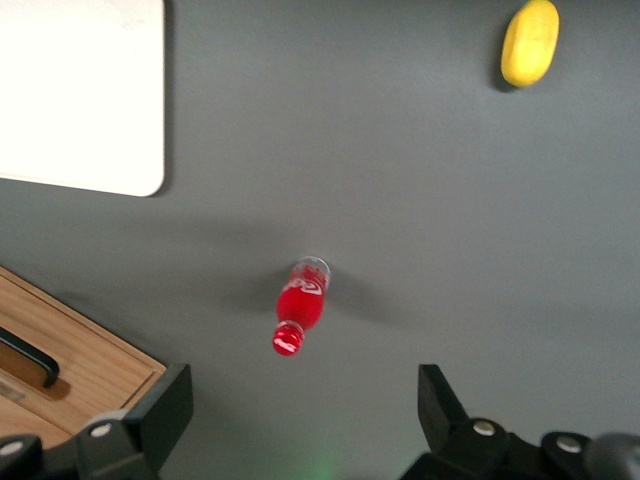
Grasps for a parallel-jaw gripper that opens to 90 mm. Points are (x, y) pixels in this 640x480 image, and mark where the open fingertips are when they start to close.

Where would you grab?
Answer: [[272, 314], [311, 338]]

